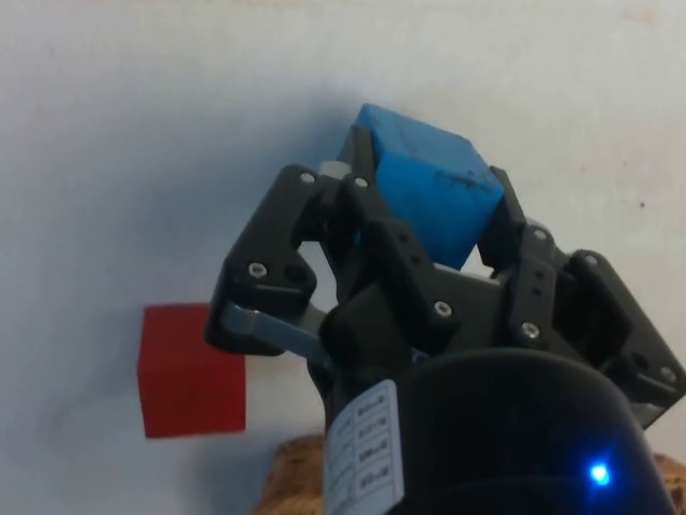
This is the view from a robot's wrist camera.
Input: Seen by the camera, which item is not farther right, the red cube at (191, 368) or the blue cube at (429, 192)?
Output: the red cube
Input: If you cut out the blue cube at (429, 192) and the red cube at (191, 368) and pasted them in a row reversing their left-to-right order, which would be leftmost, the red cube at (191, 368) or the blue cube at (429, 192)?
Output: the blue cube
